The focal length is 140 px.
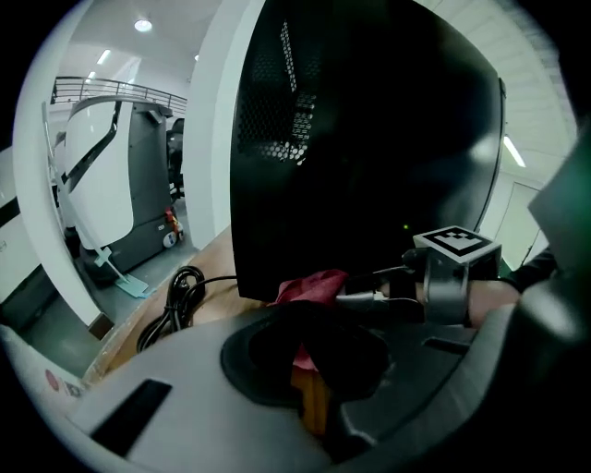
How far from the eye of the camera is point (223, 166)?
0.833 metres

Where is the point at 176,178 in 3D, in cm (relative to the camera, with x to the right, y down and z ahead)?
(-156.7, -68.2, 140.3)

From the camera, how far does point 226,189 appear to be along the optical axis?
3.073 feet

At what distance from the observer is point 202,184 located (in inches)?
30.87

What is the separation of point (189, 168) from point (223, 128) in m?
0.344

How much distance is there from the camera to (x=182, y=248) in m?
1.005

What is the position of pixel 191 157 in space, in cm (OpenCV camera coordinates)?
(-68.8, -47.9, 70.9)

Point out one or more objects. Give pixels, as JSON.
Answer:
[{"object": "cloth", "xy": [310, 286]}, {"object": "coiled black cable", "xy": [174, 296]}]

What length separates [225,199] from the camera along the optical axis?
3.132 feet

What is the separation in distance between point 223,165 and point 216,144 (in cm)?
16.0

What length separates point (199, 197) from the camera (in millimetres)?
831

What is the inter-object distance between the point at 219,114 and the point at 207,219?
0.698m

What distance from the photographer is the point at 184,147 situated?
682mm

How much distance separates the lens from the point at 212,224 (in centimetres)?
91.1
